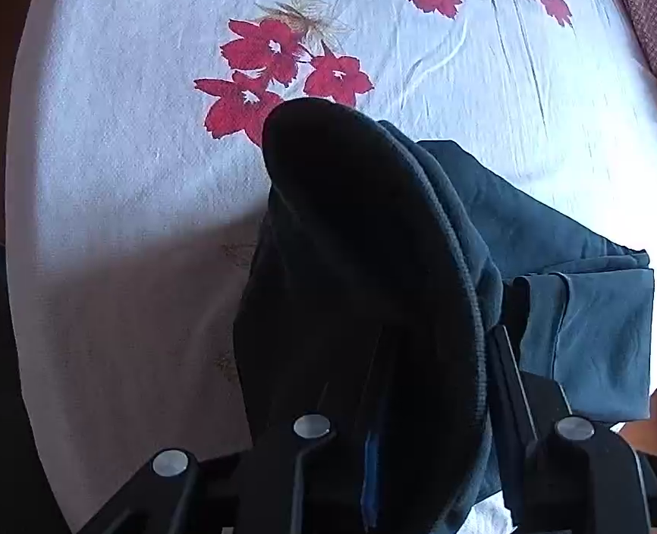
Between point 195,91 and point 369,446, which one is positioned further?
point 195,91

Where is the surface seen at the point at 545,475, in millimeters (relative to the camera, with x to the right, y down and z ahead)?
(33, 35, 65)

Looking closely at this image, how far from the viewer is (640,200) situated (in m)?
0.577

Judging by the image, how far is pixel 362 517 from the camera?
2.63 inches

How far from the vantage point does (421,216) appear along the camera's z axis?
0.100 m

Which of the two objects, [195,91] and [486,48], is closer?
[195,91]

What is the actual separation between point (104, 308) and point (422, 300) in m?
0.164

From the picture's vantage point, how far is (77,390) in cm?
19.1

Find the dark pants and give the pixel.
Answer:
[378,280]

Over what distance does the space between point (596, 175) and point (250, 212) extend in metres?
0.453

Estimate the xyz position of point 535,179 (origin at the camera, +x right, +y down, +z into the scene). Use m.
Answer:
(0.198, -0.084, 0.414)

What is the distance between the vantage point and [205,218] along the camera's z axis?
0.238m

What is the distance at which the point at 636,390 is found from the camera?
0.431 metres

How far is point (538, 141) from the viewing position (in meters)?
0.431

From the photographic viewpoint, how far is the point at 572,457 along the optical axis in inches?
2.56

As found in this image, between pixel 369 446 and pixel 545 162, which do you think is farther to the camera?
pixel 545 162

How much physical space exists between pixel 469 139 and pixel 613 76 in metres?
0.452

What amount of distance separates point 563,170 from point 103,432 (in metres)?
0.477
